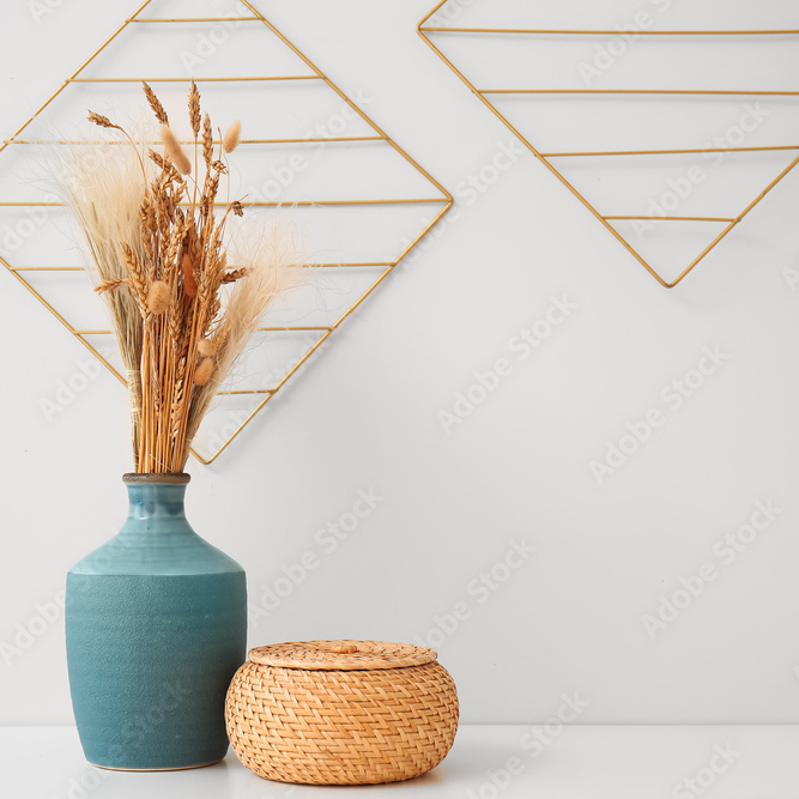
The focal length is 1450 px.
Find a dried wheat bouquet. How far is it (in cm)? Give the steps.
Position in the image: (168, 270)
Endpoints: (143, 86), (182, 471)
Apparent size = √((182 − 143)² + (471 − 86)²) = 387 px
True size ≈ 33.5 cm
Distance from the camera = focal length × true size / apparent size = 1450 × 33.5 / 387 = 125.5 cm
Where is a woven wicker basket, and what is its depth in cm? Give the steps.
Position in the image: (340, 710)
Endpoints: (225, 713), (458, 710)
Apparent size = √((458 − 225)² + (713 − 710)²) = 233 px
True size ≈ 18.5 cm
Distance from the camera = focal length × true size / apparent size = 1450 × 18.5 / 233 = 115.1 cm
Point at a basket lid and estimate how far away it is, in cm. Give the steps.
Position in the image: (343, 655)
Endpoints: (247, 655), (436, 655)
Apparent size = 436 − 247 = 189 px
True size ≈ 15.6 cm
Distance from the camera = focal length × true size / apparent size = 1450 × 15.6 / 189 = 119.7 cm
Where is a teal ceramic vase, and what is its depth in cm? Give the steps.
Position in the image: (153, 637)
Endpoints: (149, 769), (161, 474)
Apparent size = √((161 − 149)² + (769 − 474)²) = 295 px
True size ≈ 24.6 cm
Distance from the camera = focal length × true size / apparent size = 1450 × 24.6 / 295 = 120.9 cm
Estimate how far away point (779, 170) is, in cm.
140.3
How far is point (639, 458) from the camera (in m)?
1.39
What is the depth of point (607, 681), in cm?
137.9
